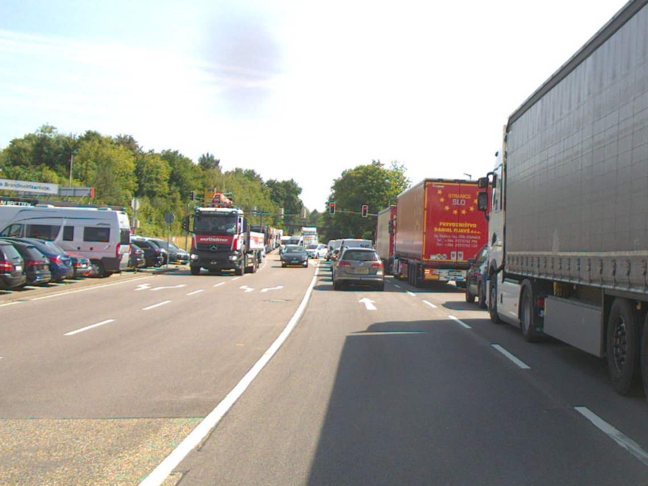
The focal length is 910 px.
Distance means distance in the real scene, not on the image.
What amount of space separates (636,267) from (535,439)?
2520 mm

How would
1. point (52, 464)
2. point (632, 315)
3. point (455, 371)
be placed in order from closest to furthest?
point (52, 464) → point (632, 315) → point (455, 371)

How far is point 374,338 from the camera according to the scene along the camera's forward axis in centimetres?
1565

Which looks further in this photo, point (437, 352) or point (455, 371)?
point (437, 352)

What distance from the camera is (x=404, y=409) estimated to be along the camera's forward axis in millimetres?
8725

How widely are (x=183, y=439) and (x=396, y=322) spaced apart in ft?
39.2

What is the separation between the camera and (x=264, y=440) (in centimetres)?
739

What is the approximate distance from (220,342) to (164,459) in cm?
816

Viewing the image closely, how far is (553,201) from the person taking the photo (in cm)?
1321

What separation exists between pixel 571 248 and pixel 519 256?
434 cm

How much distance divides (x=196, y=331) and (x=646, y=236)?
10.00 meters

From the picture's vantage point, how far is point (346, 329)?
56.8ft

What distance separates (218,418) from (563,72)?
7003 millimetres

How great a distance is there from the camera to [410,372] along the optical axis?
1143 cm

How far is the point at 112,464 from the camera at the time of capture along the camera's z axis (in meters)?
6.63

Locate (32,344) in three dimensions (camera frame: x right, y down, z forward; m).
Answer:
(-4.50, 1.51, 14.70)

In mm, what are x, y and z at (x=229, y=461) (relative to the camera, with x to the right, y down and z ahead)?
(-689, 1518, 6767)

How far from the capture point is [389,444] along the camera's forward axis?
7.20m

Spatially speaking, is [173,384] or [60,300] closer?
[173,384]

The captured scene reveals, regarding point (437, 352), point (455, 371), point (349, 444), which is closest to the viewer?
point (349, 444)

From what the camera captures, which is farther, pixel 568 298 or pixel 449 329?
pixel 449 329

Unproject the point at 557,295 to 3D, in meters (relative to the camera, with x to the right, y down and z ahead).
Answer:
(3.57, 0.78, 13.76)

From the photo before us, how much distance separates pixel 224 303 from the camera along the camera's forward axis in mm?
24180
